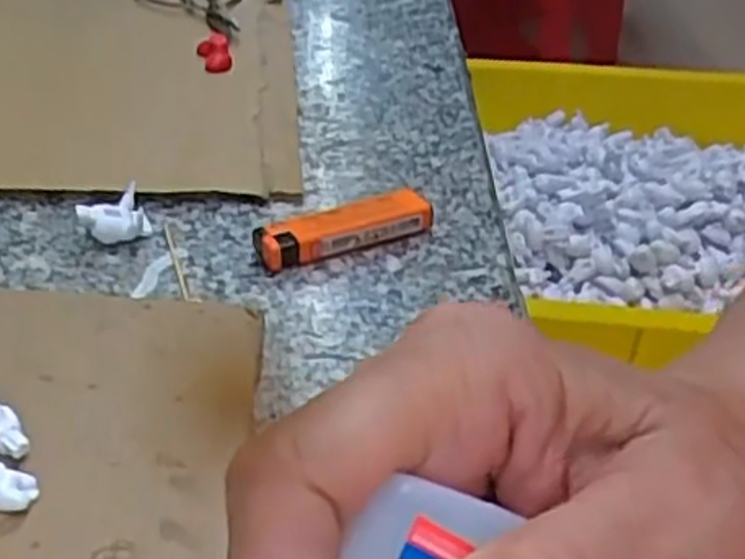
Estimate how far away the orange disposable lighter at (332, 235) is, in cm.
43.7
